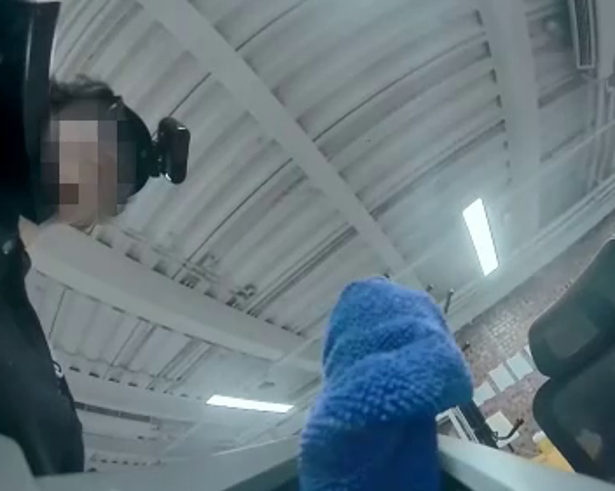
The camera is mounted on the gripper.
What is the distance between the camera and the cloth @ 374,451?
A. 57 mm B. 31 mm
A

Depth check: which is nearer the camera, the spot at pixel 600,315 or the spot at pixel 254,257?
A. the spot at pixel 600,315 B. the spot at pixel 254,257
A

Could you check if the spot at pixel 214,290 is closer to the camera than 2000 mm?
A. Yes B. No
B

